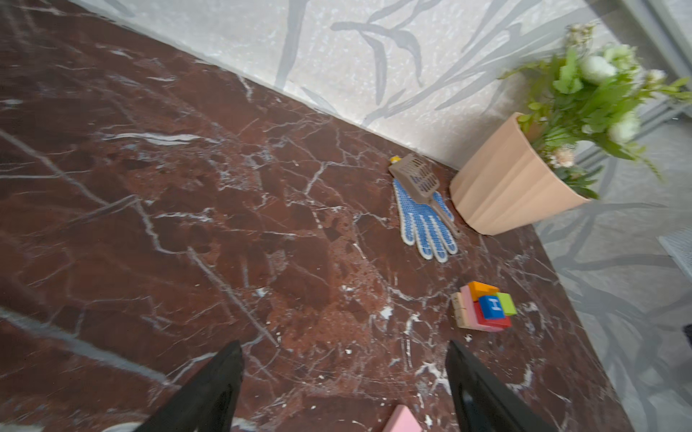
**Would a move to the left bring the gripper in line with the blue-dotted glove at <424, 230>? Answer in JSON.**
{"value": false}

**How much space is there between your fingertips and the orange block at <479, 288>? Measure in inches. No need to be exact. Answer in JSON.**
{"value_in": 15}

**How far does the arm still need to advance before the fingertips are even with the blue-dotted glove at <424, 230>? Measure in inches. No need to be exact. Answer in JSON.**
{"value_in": 13}

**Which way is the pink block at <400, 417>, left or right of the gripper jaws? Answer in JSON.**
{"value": "right"}

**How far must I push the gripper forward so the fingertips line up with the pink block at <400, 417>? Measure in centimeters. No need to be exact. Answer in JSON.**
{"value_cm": 8}

